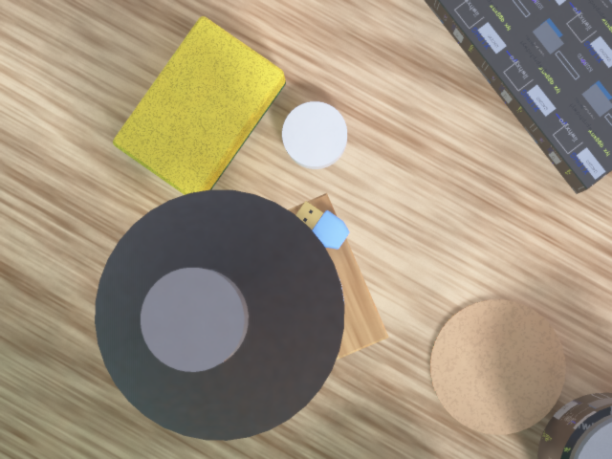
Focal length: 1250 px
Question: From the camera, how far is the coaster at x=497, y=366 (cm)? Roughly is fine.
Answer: 83 cm

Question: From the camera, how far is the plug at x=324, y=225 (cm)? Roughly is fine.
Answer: 66 cm

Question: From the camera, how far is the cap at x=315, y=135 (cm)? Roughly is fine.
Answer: 83 cm

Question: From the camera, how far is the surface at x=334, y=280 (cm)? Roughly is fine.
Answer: 43 cm

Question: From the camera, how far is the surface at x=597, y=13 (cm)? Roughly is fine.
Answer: 81 cm

